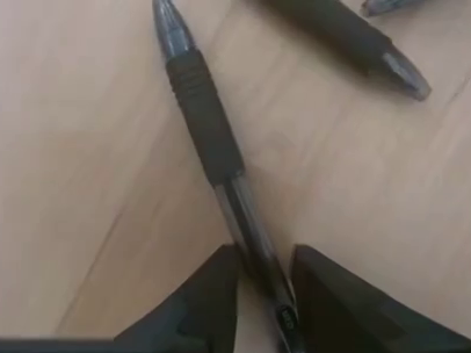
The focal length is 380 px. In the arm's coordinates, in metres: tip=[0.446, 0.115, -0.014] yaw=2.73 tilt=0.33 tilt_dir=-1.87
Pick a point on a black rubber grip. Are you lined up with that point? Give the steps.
Black rubber grip: pixel (195, 91)
Where the gripper would land: (260, 271)
Gap right in the picture ≈ -0.017 m
Gap up in the picture ≈ 0.047 m
Picture right, in the arm's axes = (cos(yaw), sin(yaw)) = (cos(2.73), sin(2.73)) = (-0.916, 0.400)
Picture up, in the arm's axes = (-sin(yaw), cos(yaw)) = (-0.400, -0.916)
Move = gap right × picture right + gap up × picture up = -0.017 × (-0.916, 0.400) + 0.047 × (-0.400, -0.916) = (-0.003, -0.050) m
Target = tip + move = (0.446, 0.115) + (-0.003, -0.050) = (0.443, 0.065) m
Length of the move = √((-0.003)² + (-0.050)²) = 0.050 m
Lined up (within 0.02 m)? 0.050 ≥ 0.02, so no
